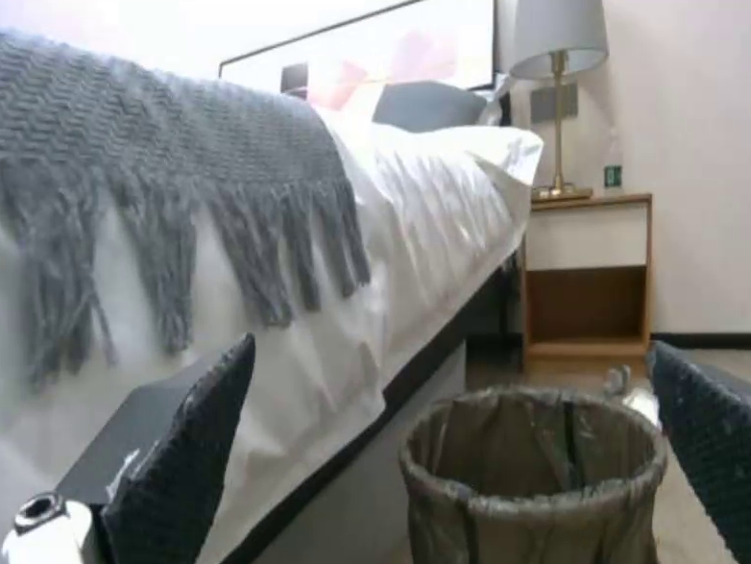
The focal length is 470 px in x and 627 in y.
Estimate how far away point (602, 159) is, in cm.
161.1
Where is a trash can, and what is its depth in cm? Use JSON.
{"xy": [530, 482], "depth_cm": 56.5}
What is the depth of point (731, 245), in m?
1.528
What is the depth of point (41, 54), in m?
0.263
